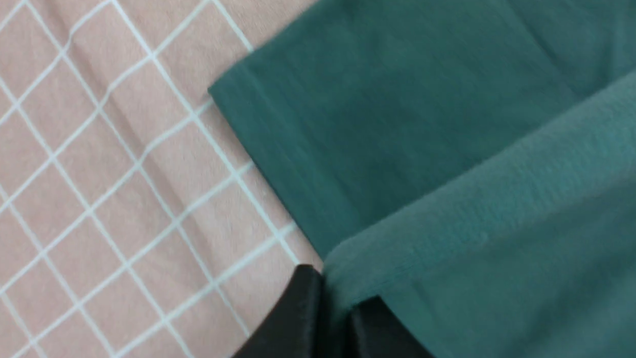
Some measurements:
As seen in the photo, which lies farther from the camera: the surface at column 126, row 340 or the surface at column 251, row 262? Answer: the surface at column 126, row 340
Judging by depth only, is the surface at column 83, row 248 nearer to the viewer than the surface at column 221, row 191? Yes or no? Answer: no
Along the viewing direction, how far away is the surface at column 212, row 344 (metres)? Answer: 0.268m
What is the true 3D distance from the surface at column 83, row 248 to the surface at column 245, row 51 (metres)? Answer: 0.161m
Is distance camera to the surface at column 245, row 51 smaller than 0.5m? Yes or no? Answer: yes
